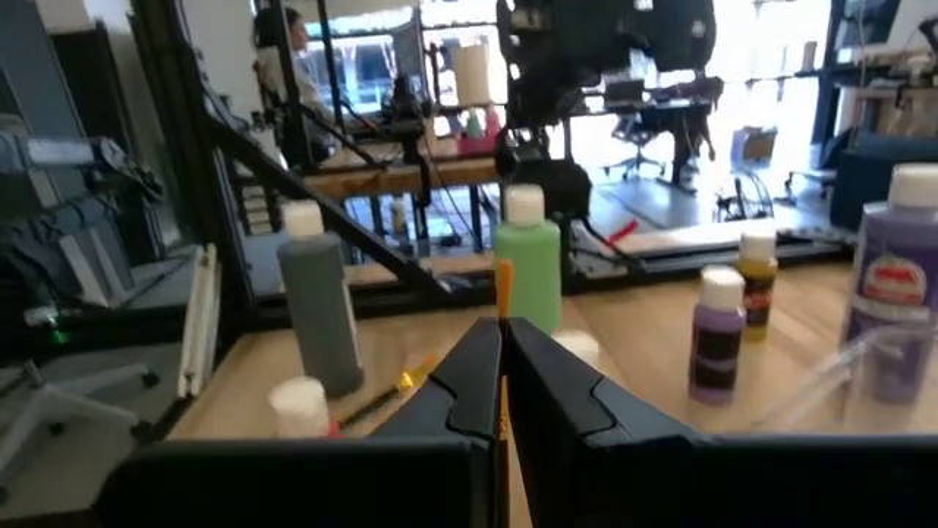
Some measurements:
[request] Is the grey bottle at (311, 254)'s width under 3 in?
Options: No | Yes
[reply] Yes
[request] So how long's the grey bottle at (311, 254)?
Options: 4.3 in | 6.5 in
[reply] 6.5 in
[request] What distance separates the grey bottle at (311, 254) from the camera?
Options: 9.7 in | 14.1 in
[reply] 14.1 in
